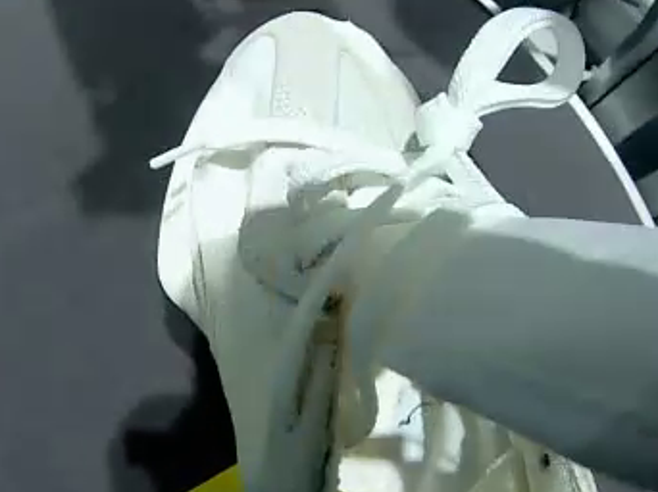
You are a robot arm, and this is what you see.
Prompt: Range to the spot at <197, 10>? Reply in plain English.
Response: It's 268 millimetres away.

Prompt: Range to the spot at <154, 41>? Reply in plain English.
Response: It's 249 millimetres away.

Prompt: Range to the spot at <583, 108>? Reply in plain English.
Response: It's 347 millimetres away.

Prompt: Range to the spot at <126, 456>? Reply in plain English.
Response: It's 162 millimetres away.

